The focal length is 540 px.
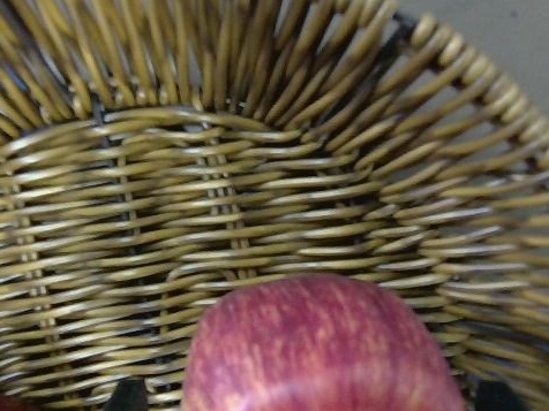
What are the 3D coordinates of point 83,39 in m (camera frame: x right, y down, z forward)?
(-0.049, -0.042, 0.137)

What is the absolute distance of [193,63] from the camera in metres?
0.15

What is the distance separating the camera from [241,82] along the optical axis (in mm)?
152

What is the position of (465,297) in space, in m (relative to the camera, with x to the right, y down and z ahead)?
(0.059, 0.029, 0.167)

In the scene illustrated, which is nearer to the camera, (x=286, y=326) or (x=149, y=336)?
(x=286, y=326)

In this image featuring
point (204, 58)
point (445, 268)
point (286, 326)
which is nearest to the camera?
point (286, 326)

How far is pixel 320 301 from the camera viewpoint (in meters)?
0.12

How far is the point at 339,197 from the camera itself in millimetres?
164

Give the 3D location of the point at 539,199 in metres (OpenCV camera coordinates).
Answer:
(0.066, -0.001, 0.135)

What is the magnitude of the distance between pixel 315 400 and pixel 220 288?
0.223 feet

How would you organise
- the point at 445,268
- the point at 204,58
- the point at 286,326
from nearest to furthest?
the point at 286,326
the point at 204,58
the point at 445,268

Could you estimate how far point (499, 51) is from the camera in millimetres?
163

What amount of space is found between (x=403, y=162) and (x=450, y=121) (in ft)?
0.06

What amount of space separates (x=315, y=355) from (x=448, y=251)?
0.07m

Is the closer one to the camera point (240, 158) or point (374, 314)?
point (374, 314)

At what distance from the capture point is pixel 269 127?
16.1 cm

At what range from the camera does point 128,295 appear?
170 mm

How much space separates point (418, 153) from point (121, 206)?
8.7 centimetres

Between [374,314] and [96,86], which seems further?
[96,86]

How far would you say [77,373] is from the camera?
6.84 inches

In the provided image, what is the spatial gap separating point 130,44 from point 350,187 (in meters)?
0.07

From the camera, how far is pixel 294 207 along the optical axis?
16.7 cm

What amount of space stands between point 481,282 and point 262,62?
3.63 inches
